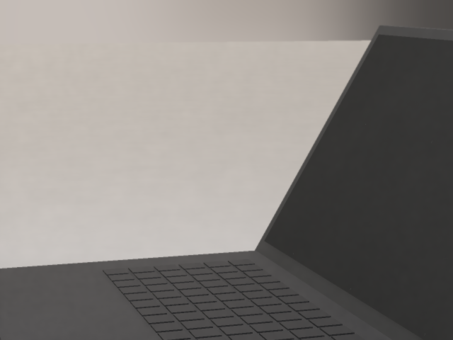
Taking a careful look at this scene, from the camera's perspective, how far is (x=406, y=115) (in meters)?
0.83

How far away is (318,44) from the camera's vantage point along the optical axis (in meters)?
4.68

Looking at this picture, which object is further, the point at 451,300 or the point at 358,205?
the point at 358,205

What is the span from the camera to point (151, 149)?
163.6 cm

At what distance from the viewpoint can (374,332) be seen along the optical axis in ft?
2.35

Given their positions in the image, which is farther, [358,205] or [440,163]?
[358,205]

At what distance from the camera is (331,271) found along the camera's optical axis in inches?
31.89

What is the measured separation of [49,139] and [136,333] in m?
1.05

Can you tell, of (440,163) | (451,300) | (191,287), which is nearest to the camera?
(451,300)

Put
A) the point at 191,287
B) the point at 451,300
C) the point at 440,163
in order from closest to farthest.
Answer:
the point at 451,300
the point at 440,163
the point at 191,287

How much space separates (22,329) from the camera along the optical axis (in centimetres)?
72.8

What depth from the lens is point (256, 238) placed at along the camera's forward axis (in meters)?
1.05

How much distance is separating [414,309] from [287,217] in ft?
0.78

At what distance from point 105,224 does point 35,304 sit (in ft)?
1.08

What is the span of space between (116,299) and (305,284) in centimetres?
13.2

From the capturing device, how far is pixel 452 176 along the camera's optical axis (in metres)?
0.73

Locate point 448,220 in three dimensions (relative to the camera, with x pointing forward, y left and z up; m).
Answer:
(0.711, -0.131, -0.030)

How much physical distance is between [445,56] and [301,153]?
2.522ft

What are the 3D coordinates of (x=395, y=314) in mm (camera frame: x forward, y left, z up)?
(711, -99, -85)

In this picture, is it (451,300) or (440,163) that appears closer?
(451,300)

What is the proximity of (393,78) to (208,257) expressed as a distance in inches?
7.63

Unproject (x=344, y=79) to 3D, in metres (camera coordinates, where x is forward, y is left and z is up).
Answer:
(2.857, -0.279, 0.213)

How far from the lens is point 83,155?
157.7 centimetres
